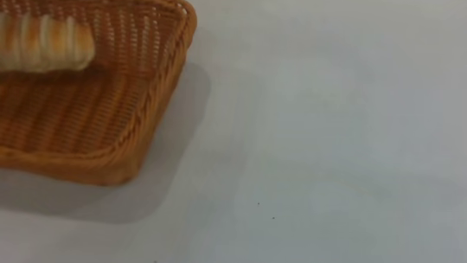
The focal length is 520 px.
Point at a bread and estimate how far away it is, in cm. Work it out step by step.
Location: (43, 43)
Opposite edges: (46, 71), (48, 15)
Size in pixels = √((48 − 46)² + (71 − 15)²) = 56 px
Real size ≈ 5.5 cm
Depth = focal length × real size ÷ size in pixels = 520 × 5.5 ÷ 56 = 51.1 cm
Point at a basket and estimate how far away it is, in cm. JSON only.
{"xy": [81, 127], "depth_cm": 50.3}
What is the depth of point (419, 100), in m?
0.538
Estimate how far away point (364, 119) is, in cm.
52.6
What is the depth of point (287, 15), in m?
0.602
